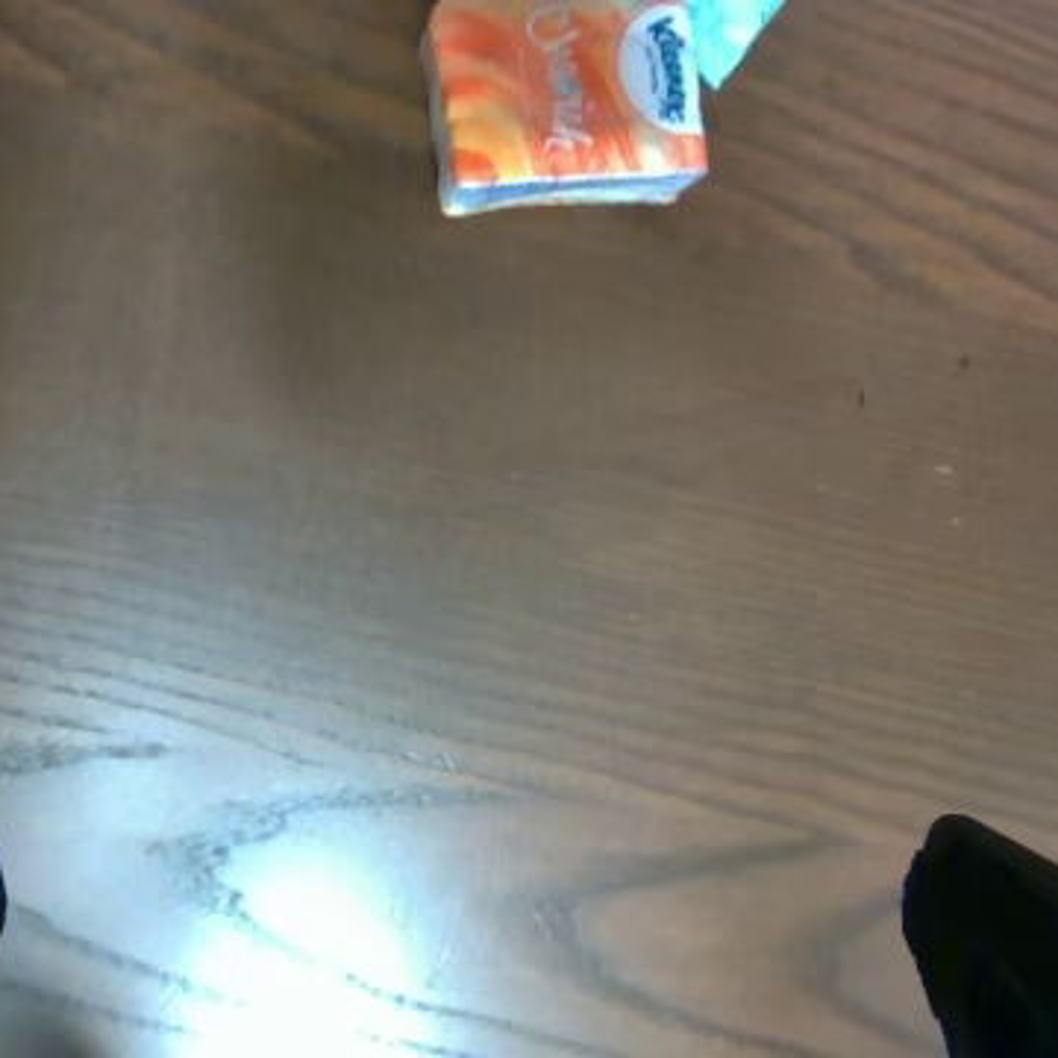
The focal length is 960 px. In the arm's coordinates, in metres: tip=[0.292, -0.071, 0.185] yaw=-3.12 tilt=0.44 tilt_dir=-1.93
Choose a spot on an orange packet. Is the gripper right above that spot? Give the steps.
Orange packet: pixel (562, 74)
Where the gripper would land: (333, 609)
Gap right in the image ≈ 0.057 m
Gap up in the image ≈ 0.146 m
Image right, in the arm's axes = (cos(yaw), sin(yaw)) = (cos(-3.12), sin(-3.12)) = (-1.000, -0.022)
Image up, in the arm's axes = (-sin(yaw), cos(yaw)) = (0.022, -1.000)
Move = gap right × image right + gap up × image up = 0.057 × (-1.000, -0.022) + 0.146 × (0.022, -1.000) = (-0.054, -0.147) m
Goal = tip + move = (0.292, -0.071) + (-0.054, -0.147) = (0.238, -0.218) m
Distance to move = √((-0.054)² + (-0.147)²) = 0.157 m
Lined up (within 0.02 m)? 0.157 ≥ 0.02, so no
